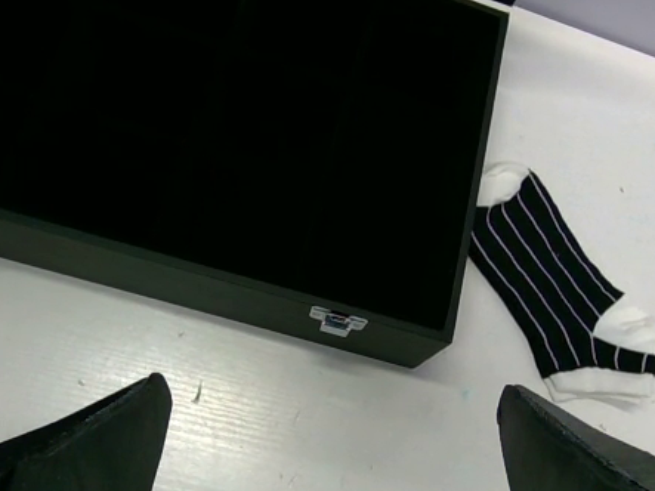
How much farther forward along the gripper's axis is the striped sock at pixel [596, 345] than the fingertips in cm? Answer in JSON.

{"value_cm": 17.4}

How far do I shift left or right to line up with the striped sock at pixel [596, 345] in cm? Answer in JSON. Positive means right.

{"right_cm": 17.7}

